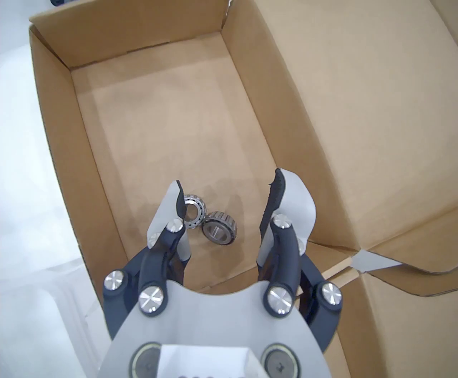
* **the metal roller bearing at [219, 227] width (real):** 36 millimetres.
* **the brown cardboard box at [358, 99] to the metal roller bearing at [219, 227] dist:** 180 millimetres.
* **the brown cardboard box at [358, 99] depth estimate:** 151 millimetres.
